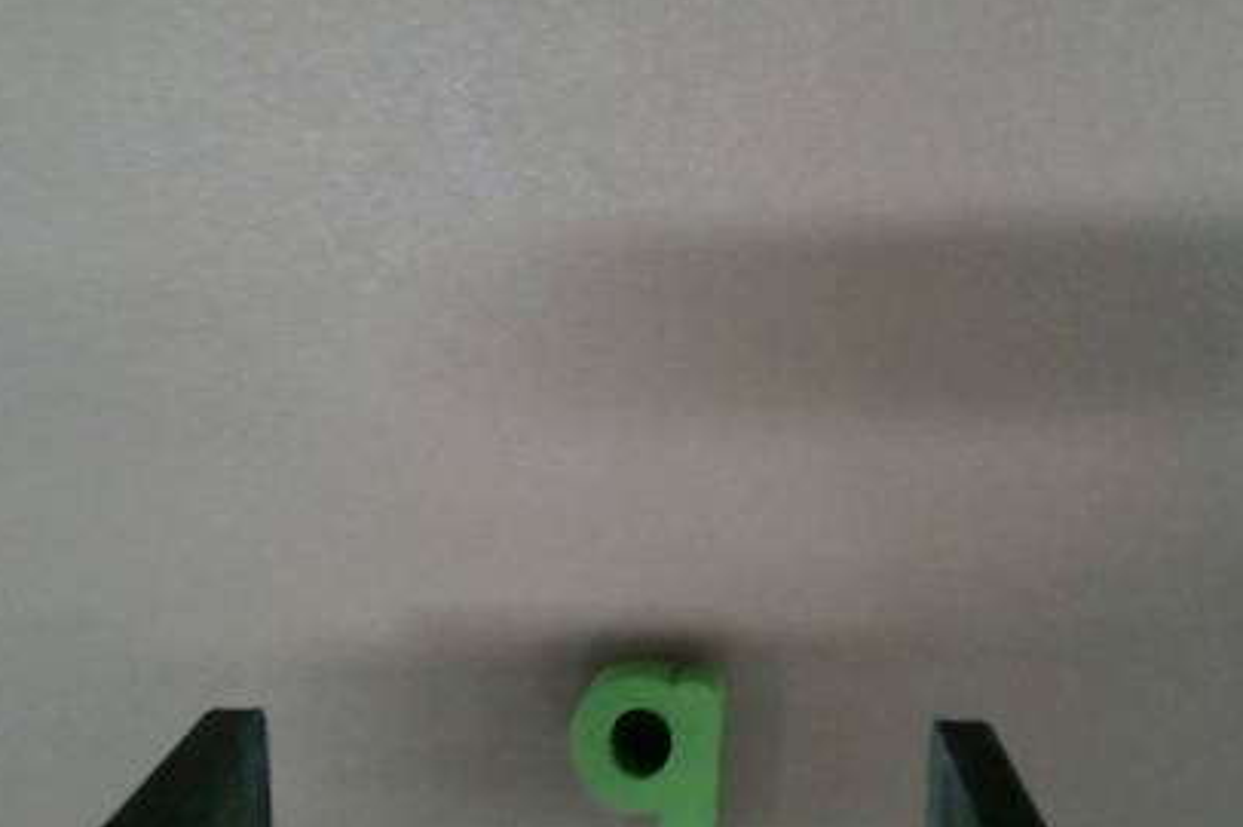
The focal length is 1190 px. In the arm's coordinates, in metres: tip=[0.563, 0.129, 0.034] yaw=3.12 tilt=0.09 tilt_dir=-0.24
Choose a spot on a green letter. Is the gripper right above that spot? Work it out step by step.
Green letter: at (656, 748)
Going straight down, the gripper lands at: (627, 699)
Error right in the picture: about 0.003 m
Error up in the picture: about -0.011 m
Picture right, in the arm's axes = (cos(yaw), sin(yaw)) = (cos(3.12), sin(3.12)) = (-1.000, 0.022)
Picture up, in the arm's axes = (-sin(yaw), cos(yaw)) = (-0.022, -1.000)
Move = error right * picture right + error up * picture up = 0.003 * (-1.000, 0.022) + (-0.011) * (-0.022, -1.000) = (-0.003, 0.011) m
Target = tip + move = (0.563, 0.129) + (-0.003, 0.011) = (0.560, 0.140) m
Distance to move = sqrt((-0.003)^2 + 0.011^2) = 0.011 m
Lined up (within 0.02 m)? 0.011 < 0.02, so yes
